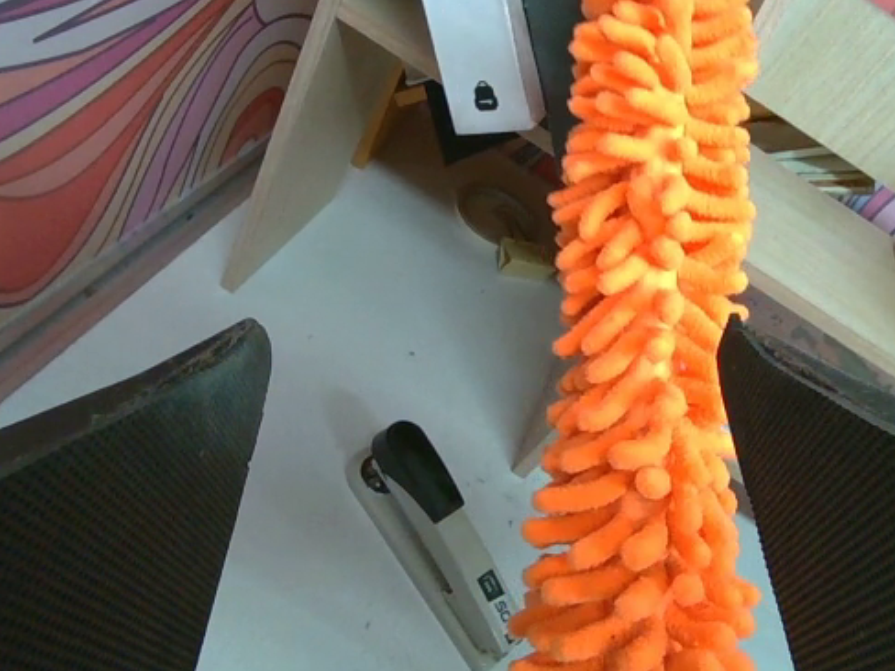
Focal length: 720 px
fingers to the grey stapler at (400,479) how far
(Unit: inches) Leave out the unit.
12.3
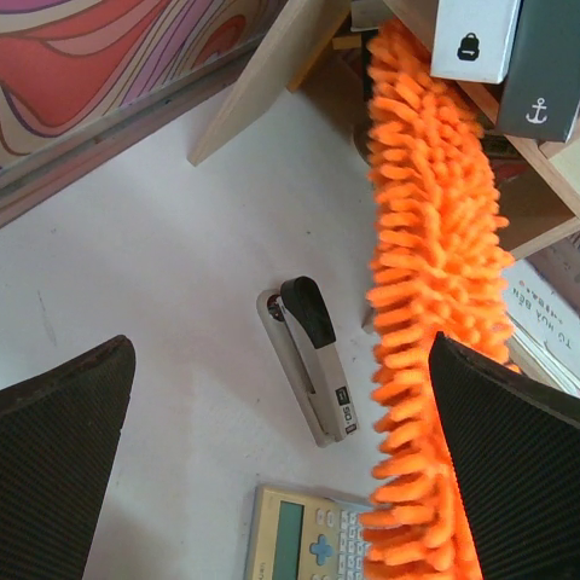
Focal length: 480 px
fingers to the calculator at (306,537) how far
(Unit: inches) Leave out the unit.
11.2
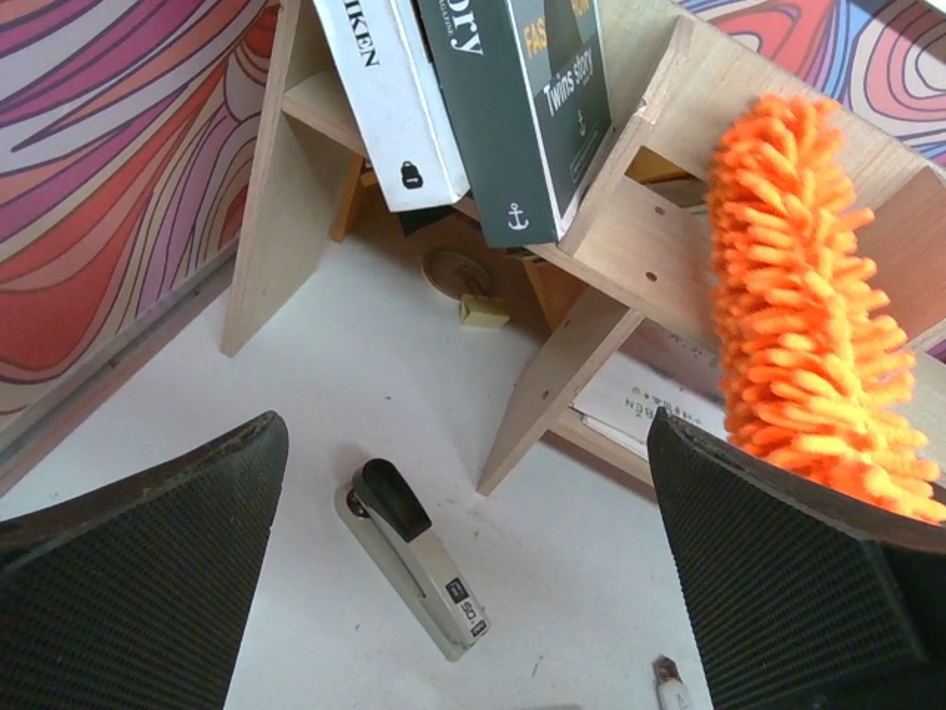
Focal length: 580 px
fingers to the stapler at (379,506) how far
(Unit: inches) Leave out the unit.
11.2
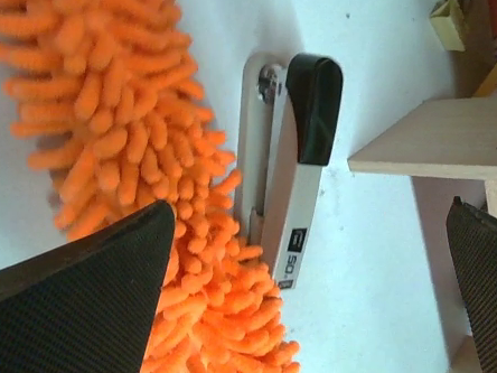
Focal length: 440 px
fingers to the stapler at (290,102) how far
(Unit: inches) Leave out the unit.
4.7
